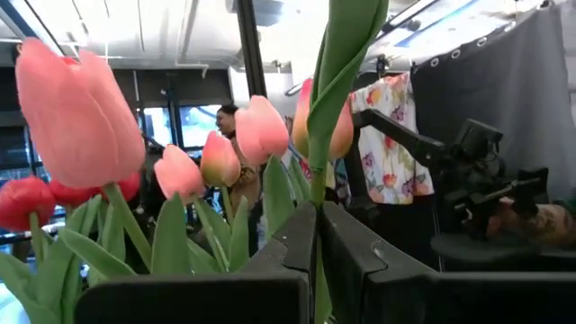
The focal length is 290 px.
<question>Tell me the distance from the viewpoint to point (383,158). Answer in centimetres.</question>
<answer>251.0 centimetres.</answer>
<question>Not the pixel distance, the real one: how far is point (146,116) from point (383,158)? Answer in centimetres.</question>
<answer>352.0 centimetres.</answer>
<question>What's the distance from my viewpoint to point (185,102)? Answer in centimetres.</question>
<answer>452.1 centimetres.</answer>
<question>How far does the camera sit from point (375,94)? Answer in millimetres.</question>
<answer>2496 millimetres.</answer>
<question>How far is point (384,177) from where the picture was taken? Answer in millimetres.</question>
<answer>2523 millimetres.</answer>
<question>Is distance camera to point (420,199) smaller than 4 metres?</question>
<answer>Yes.</answer>
